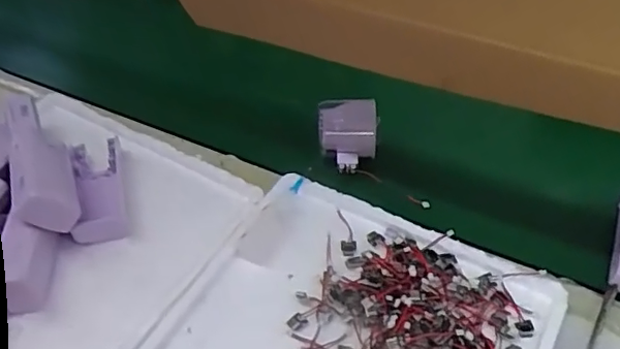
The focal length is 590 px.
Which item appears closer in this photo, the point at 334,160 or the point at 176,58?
the point at 334,160

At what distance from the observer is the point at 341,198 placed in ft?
1.672

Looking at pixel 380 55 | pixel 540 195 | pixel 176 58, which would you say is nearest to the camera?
pixel 380 55

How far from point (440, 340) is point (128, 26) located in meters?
0.589

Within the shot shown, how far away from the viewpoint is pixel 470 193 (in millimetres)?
537

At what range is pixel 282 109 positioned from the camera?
66.3 cm

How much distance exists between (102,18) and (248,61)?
263 millimetres

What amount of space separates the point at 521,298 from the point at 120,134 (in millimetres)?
389

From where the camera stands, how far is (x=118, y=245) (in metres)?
0.493

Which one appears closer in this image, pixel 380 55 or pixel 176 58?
pixel 380 55

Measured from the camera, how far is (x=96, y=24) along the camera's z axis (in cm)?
78.7

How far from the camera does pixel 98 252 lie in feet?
1.599

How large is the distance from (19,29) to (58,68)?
101mm

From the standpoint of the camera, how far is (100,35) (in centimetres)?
76.3

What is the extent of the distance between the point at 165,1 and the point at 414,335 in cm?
62.4

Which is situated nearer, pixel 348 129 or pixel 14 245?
pixel 14 245

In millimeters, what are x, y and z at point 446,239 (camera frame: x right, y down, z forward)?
(111, 52, 476)

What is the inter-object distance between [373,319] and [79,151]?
12.34 inches

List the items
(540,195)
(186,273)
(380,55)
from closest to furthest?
1. (380,55)
2. (186,273)
3. (540,195)

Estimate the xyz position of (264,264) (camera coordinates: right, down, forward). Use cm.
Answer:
(-3.7, 7.3, 47.4)

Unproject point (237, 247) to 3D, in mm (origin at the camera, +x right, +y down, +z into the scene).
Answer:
(-59, 59, 478)

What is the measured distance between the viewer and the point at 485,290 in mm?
446

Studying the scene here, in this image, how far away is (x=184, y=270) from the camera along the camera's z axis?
1.541ft
